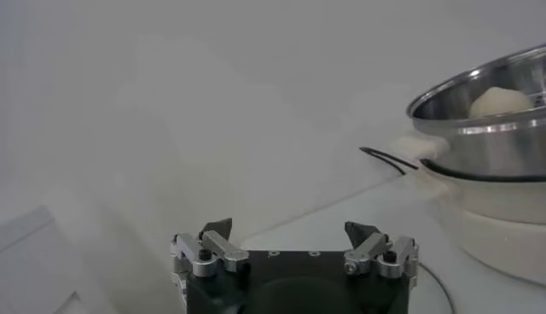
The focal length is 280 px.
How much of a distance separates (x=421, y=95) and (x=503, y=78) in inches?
5.31

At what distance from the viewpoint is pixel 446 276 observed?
0.39 m

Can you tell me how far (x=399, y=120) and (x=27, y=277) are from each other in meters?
0.85

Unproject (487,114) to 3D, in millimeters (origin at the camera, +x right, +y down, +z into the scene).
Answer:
(317, -69, 412)

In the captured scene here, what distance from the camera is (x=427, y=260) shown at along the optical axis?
42.9 cm

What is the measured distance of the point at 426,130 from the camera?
358 mm

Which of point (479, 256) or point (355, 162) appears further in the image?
point (355, 162)

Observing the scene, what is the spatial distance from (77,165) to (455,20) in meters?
0.92

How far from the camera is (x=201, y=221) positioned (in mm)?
710

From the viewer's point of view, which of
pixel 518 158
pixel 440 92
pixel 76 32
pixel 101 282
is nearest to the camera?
pixel 518 158

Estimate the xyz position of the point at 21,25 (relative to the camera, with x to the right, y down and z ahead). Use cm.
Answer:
(-50.9, -27.6, 56.7)

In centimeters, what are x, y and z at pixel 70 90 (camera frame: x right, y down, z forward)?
(-44.1, -15.6, 60.7)

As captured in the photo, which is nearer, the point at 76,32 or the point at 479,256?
the point at 479,256

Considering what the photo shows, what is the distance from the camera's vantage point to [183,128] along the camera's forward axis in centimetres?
64.4

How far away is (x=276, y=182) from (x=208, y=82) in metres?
0.28

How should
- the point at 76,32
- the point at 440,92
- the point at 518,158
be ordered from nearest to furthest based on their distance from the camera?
1. the point at 518,158
2. the point at 440,92
3. the point at 76,32

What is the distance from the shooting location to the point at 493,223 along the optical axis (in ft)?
1.08

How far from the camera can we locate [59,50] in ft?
1.92

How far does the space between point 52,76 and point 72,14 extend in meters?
0.14

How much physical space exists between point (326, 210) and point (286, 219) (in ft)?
0.34

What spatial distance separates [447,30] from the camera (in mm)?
618

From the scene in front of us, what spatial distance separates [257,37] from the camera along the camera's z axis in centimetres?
60.2

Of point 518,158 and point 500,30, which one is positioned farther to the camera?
point 500,30
